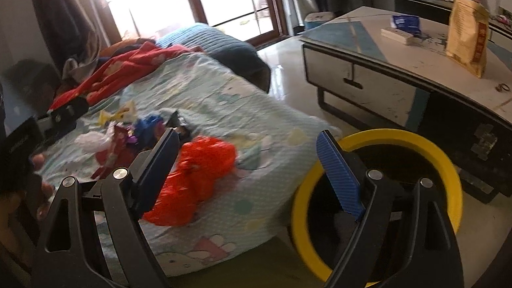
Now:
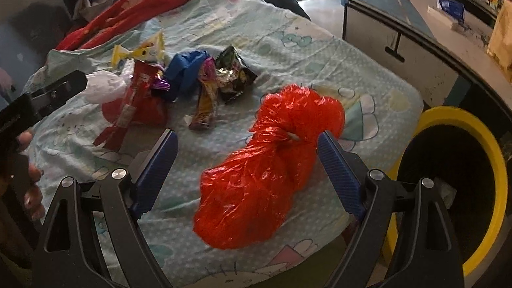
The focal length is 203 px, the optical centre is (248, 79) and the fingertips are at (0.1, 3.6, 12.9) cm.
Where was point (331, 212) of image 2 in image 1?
[232, 216]
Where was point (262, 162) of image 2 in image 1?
[178, 180]
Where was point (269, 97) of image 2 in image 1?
[185, 145]
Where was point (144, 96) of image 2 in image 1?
[121, 148]
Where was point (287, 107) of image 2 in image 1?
[194, 149]
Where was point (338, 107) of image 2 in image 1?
[230, 148]
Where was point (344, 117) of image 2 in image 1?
[237, 154]
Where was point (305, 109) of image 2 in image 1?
[204, 150]
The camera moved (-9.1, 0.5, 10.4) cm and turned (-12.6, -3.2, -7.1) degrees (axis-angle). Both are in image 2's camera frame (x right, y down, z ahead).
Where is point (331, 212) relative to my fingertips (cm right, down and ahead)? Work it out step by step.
Match in image 1: (232, 216)
Lens distortion: too large to triangulate
Depth ~ 12.5 cm
Right of the camera ~ 6.6 cm
Down from the camera ~ 10.6 cm
Offset = (right, down, depth) - fingertips = (6.6, 10.6, 12.5) - (0.1, 3.6, 12.9) = (6.5, 7.0, -0.4) cm
Between the fingers? no
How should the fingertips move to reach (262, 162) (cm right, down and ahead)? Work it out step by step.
Match in image 1: (178, 180)
Lens distortion: too large to triangulate
Depth ~ 12.2 cm
Right of the camera ~ 0.9 cm
Down from the camera ~ 5.3 cm
Offset = (right, down, depth) - fingertips = (0.9, 5.3, 12.2) - (0.1, 3.6, 12.9) = (0.8, 1.7, -0.7) cm
Between the fingers? maybe
